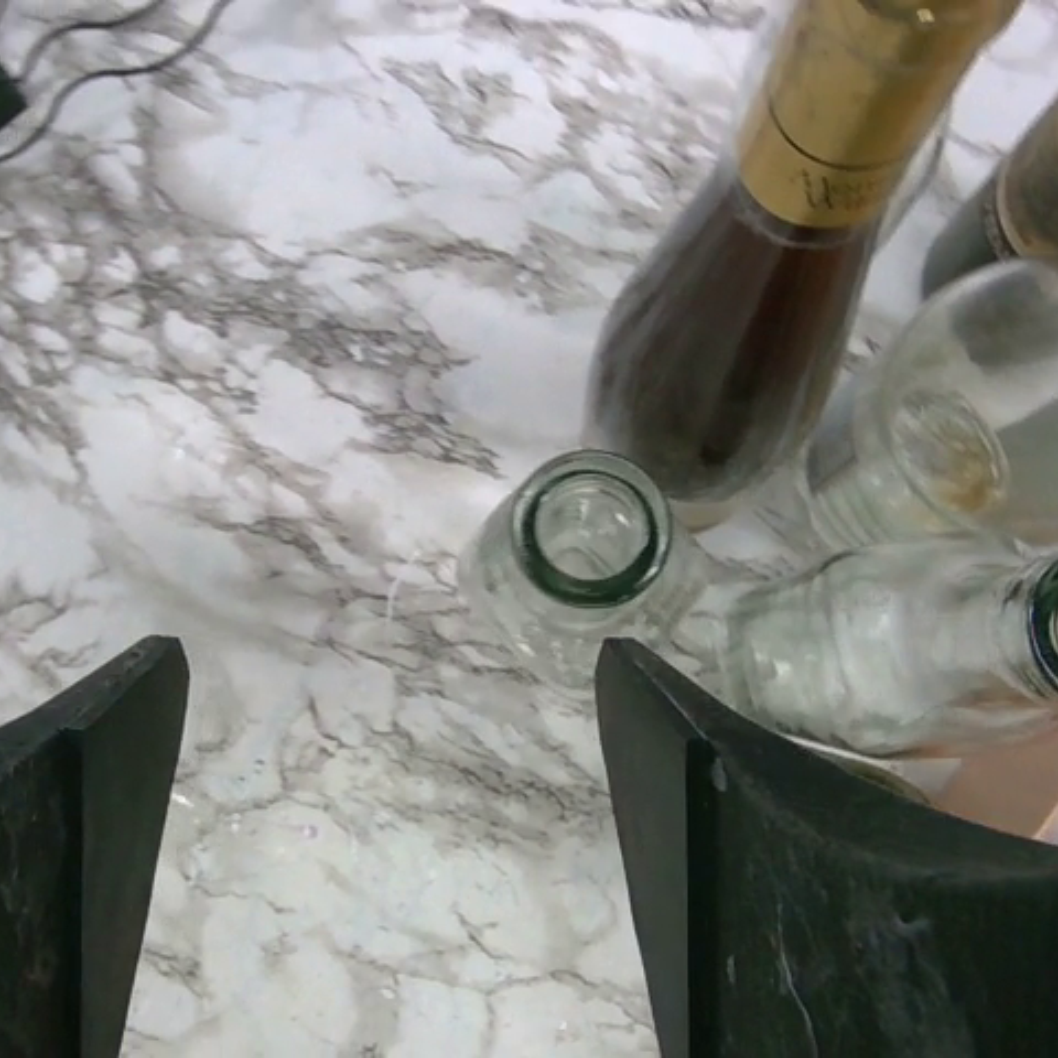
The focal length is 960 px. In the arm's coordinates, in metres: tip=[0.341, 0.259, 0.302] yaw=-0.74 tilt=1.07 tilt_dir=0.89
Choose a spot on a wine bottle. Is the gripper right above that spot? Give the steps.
Wine bottle: pixel (1017, 430)
Going straight down, the gripper lands at: (501, 700)
Gap right in the image ≈ 0.158 m
Gap up in the image ≈ 0.070 m
Image right, in the arm's axes = (cos(yaw), sin(yaw)) = (cos(-0.74), sin(-0.74)) = (0.738, -0.674)
Image up, in the arm's axes = (-sin(yaw), cos(yaw)) = (0.674, 0.738)
Move = gap right · image right + gap up · image up = 0.158 · (0.738, -0.674) + 0.070 · (0.674, 0.738) = (0.164, -0.055) m
Goal = tip + move = (0.341, 0.259) + (0.164, -0.055) = (0.505, 0.204) m
Length of the move = √(0.164² + (-0.055)²) = 0.173 m
Lined up (within 0.02 m)? 0.173 ≥ 0.02, so no
